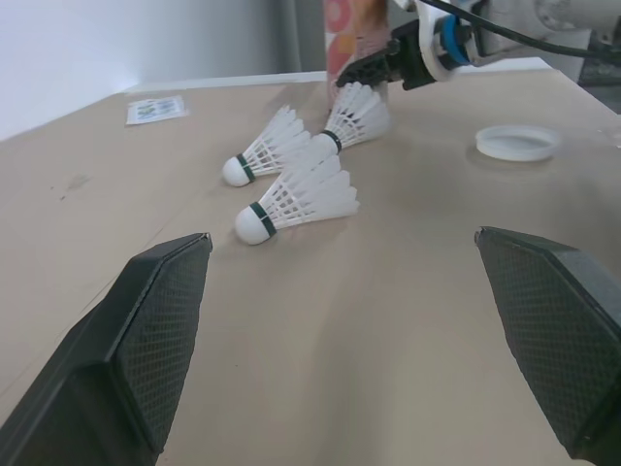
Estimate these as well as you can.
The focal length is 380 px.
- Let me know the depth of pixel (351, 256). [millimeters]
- 238 millimeters
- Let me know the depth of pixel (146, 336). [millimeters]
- 63 millimeters
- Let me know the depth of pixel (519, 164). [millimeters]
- 318 millimeters
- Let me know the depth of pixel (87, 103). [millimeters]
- 656 millimeters
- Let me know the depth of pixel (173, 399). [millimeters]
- 73 millimeters
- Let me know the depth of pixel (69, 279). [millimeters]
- 242 millimeters
